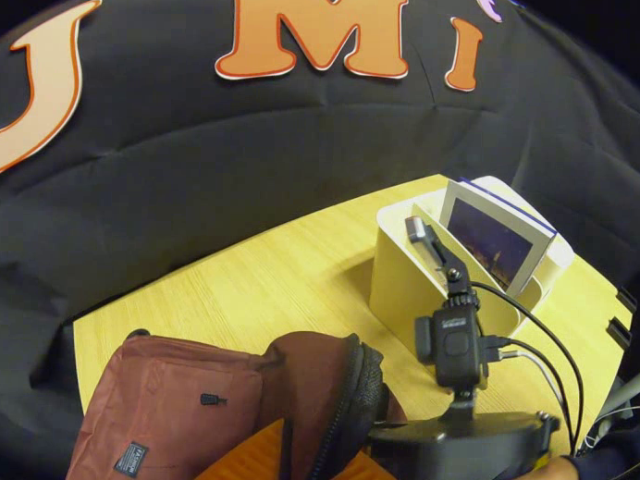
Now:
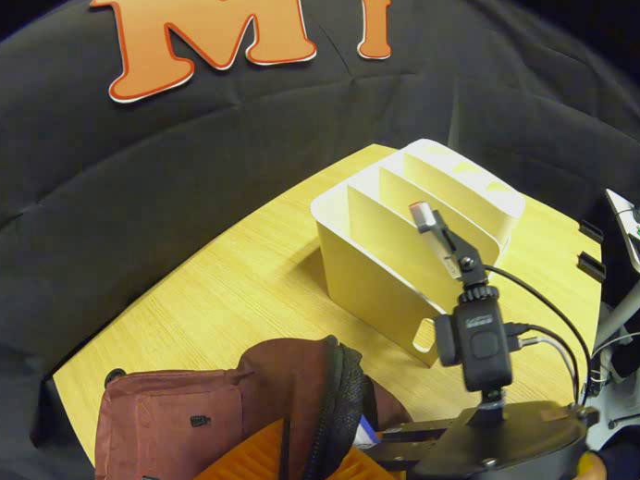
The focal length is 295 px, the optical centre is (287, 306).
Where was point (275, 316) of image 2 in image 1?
[312, 313]
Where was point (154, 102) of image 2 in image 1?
[253, 85]
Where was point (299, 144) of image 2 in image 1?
[372, 158]
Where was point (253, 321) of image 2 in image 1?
[290, 313]
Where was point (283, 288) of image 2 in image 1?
[326, 289]
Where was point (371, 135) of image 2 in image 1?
[439, 164]
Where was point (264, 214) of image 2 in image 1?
[323, 216]
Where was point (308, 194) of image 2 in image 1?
[367, 208]
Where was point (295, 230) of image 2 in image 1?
[348, 239]
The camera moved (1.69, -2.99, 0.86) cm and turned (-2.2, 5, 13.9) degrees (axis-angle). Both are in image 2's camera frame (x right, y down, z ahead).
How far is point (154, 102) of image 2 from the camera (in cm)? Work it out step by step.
Same point in image 1: (253, 85)
Lens distortion: too large to triangulate
Depth ≈ 27.0 cm
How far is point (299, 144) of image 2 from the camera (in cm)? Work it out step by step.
Same point in image 1: (372, 158)
Lens distortion: too large to triangulate
Depth ≈ 55.6 cm
